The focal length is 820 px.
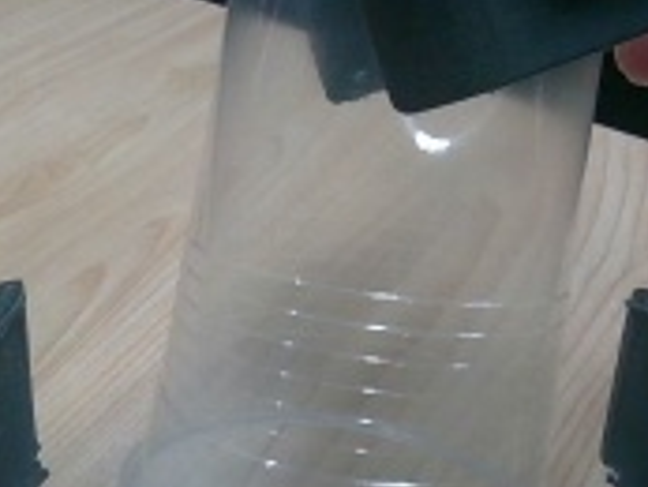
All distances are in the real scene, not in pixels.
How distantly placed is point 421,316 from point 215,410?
0.103 ft

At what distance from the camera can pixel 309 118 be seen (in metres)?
0.100

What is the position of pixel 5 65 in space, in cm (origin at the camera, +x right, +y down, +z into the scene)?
(-16.5, -9.2, 41.5)

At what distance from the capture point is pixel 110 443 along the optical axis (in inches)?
9.10

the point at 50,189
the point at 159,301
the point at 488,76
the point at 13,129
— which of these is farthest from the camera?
the point at 13,129

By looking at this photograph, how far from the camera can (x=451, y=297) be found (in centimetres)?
10.1

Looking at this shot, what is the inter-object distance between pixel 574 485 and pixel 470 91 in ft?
0.597

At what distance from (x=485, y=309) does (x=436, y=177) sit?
18mm

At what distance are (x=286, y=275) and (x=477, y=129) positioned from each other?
1.13 inches

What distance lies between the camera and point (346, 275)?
10.1 centimetres

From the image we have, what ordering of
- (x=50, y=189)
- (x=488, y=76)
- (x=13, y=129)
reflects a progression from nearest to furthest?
(x=488, y=76) → (x=50, y=189) → (x=13, y=129)

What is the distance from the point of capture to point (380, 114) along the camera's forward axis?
0.321ft

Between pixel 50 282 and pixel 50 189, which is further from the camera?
pixel 50 189

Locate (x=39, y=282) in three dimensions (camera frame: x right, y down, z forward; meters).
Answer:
(-0.103, 0.014, 0.285)

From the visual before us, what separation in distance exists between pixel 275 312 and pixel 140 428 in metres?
0.149

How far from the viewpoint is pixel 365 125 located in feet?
0.322

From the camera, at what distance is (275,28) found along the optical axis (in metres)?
0.100

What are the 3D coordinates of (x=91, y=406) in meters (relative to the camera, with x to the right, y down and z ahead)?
(-0.071, 0.050, 0.241)

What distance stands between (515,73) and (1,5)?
1.494 ft

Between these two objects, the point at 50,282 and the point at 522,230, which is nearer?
the point at 522,230

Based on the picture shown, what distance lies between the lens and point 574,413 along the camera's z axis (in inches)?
10.23

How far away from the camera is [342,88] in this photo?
0.098 metres
